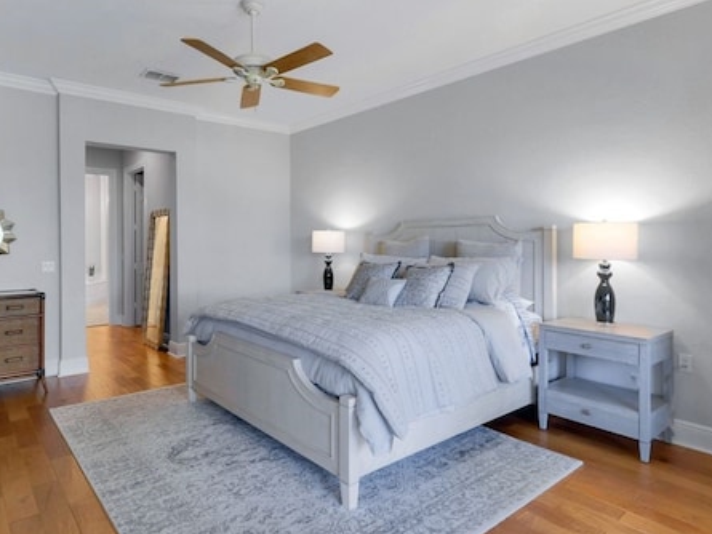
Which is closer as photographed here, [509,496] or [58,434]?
[509,496]

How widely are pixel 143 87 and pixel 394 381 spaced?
149 inches

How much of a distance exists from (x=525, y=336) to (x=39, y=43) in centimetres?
420

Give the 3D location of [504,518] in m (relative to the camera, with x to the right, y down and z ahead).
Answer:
(0.68, 1.17, 2.29)

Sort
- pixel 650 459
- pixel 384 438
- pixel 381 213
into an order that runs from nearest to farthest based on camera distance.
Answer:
1. pixel 384 438
2. pixel 650 459
3. pixel 381 213

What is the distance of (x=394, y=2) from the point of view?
9.54 ft

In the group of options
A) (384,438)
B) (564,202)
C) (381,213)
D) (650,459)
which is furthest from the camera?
(381,213)

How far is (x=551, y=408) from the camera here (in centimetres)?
330

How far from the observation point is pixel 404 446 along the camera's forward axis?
2549 millimetres

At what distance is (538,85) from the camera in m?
3.69

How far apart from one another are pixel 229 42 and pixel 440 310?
2.48 m

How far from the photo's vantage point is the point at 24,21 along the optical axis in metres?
2.91

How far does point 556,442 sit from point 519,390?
37 cm

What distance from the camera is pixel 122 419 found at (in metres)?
3.29

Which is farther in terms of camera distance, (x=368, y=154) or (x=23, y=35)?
(x=368, y=154)

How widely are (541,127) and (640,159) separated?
75 centimetres

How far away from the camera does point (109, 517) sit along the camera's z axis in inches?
84.4

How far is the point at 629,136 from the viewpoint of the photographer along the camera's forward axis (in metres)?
3.26

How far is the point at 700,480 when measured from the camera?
108 inches

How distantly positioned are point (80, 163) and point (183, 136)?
1121 millimetres

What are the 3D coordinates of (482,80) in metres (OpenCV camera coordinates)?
(1.07, -1.61, 4.04)

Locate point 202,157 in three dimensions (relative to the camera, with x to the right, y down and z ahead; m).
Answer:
(-1.83, -1.30, 5.30)

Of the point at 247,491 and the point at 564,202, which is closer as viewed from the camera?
the point at 247,491
